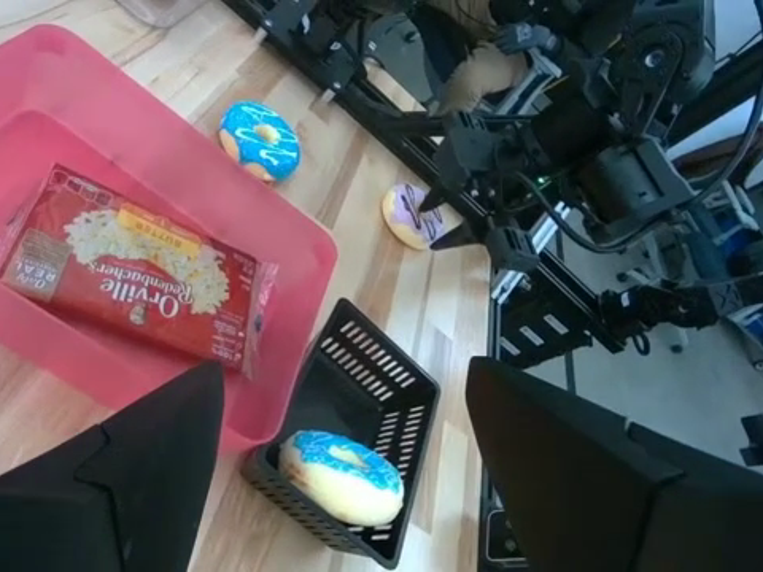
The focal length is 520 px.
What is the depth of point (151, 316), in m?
0.332
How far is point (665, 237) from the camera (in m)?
3.683
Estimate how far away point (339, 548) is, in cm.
33.6
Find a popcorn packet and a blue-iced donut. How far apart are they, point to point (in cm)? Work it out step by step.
Popcorn packet: pixel (137, 286), depth ≈ 33.7 cm
Blue-iced donut: pixel (340, 474), depth ≈ 30.7 cm
Difference in the image plane ≈ 17.3 cm
Depth difference = 33.7 - 30.7 = 3.0 cm
Total distance = sqrt(difference in the image plane^2 + depth difference^2) = sqrt(17.3^2 + 3.0^2) = 17.6 cm
